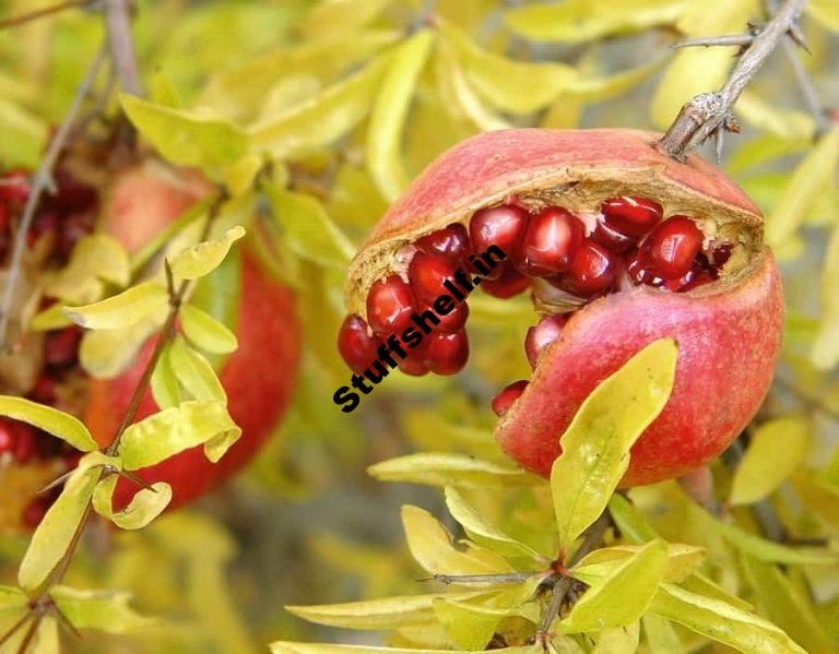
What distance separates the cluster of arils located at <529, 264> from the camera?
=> 327 millimetres
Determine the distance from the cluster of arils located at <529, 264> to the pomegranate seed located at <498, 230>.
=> 9 millimetres
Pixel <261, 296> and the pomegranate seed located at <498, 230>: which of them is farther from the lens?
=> pixel <261, 296>
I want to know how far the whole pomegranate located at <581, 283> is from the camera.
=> 327 millimetres
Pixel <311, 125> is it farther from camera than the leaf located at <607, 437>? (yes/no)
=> yes
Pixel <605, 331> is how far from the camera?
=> 307 millimetres
